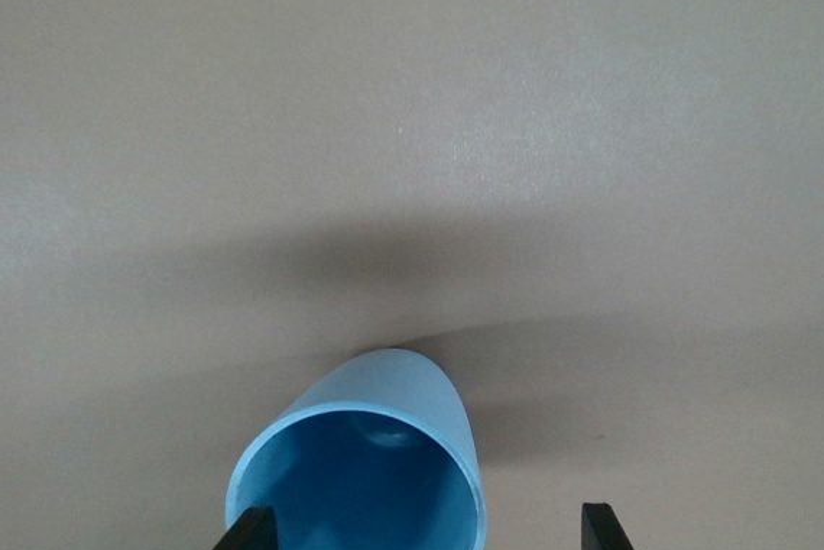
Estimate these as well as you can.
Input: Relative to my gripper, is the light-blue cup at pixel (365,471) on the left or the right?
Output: Left.
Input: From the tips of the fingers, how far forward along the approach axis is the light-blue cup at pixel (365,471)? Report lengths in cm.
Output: 9.1 cm.
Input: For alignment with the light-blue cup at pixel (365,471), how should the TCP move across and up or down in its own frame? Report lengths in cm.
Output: Left: 3.5 cm / down: 2.2 cm.
